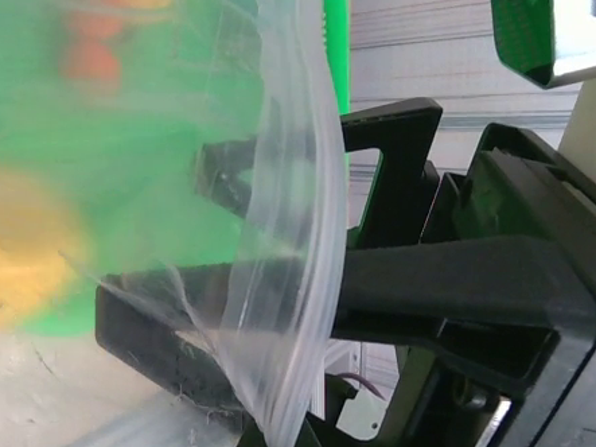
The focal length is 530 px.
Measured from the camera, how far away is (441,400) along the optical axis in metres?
0.113

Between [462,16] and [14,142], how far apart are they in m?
0.586

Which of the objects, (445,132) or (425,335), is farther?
(445,132)

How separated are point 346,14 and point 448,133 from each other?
0.936 feet

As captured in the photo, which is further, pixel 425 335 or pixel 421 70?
pixel 421 70

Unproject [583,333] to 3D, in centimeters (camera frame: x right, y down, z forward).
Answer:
(4.9, 1.9, 9.1)

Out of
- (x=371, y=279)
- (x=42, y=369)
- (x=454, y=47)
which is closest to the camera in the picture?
(x=371, y=279)

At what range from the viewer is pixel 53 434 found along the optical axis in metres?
0.375

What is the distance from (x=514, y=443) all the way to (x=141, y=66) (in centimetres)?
31.0

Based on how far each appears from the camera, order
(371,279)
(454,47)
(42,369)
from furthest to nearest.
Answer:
(454,47) > (42,369) > (371,279)

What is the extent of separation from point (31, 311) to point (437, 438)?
0.290 m

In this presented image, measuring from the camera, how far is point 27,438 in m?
0.361

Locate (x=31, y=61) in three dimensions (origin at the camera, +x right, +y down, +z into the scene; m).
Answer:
(-0.167, -0.101, 0.324)

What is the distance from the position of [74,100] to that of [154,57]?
57 millimetres

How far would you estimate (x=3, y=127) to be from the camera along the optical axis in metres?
0.310

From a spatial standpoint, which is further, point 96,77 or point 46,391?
point 46,391

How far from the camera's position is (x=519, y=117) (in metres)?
0.683

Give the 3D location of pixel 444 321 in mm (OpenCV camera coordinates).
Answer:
(28, 19, 100)

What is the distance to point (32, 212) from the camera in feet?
1.010

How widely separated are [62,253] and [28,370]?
9.9 centimetres

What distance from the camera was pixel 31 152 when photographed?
1.022ft

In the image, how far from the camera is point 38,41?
325mm

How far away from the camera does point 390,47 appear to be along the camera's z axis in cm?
75.7
